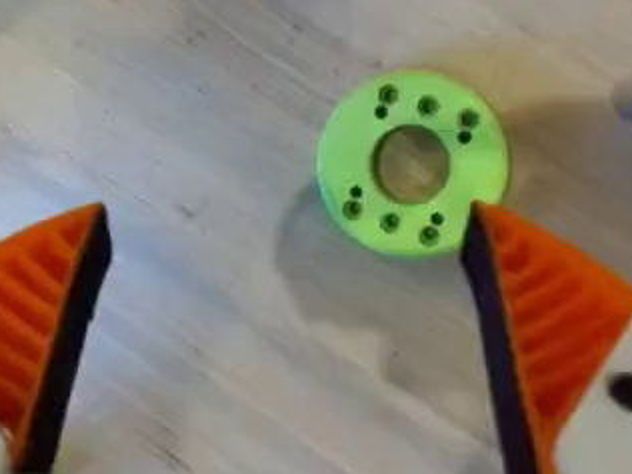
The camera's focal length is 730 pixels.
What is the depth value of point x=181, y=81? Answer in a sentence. Point x=181, y=81 lies at roughly 0.382m from the camera.
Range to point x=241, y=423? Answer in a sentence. Point x=241, y=423 lies at roughly 0.403m from the camera.
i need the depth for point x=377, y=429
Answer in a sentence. The camera sees point x=377, y=429 at a depth of 0.389m.
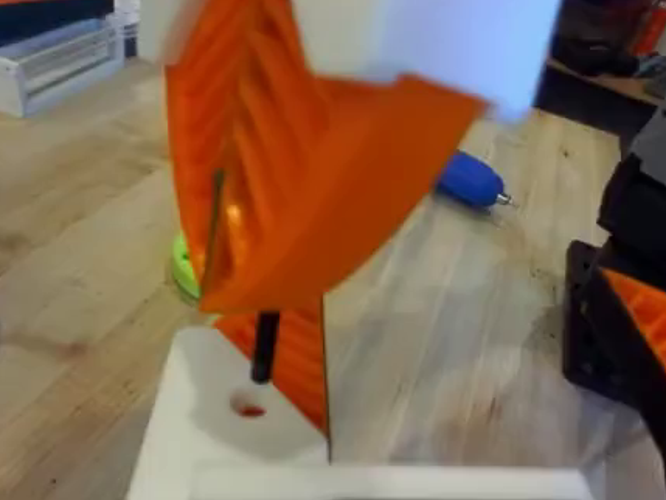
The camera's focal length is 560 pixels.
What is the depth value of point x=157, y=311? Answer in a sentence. Point x=157, y=311 lies at roughly 0.380m from the camera.
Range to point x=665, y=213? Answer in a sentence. Point x=665, y=213 lies at roughly 0.387m from the camera.
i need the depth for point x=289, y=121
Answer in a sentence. The camera sees point x=289, y=121 at a depth of 0.104m.
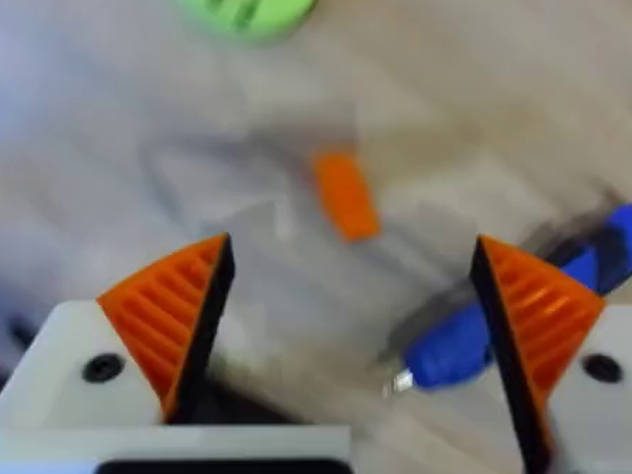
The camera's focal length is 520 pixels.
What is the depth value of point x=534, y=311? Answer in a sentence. Point x=534, y=311 lies at roughly 0.140m from the camera.
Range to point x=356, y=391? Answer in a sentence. Point x=356, y=391 lies at roughly 0.385m from the camera.
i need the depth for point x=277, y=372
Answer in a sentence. The camera sees point x=277, y=372 at a depth of 0.373m.
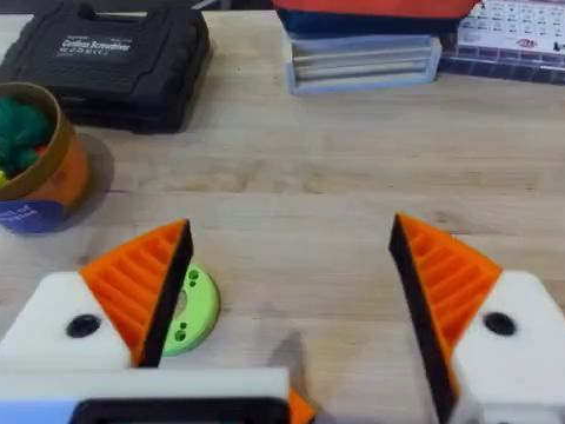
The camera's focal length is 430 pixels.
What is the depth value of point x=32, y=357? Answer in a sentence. Point x=32, y=357 lies at roughly 0.108m from the camera.
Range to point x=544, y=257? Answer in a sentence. Point x=544, y=257 lies at roughly 0.422m from the camera.
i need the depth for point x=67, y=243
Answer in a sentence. The camera sees point x=67, y=243 at a depth of 0.464m.
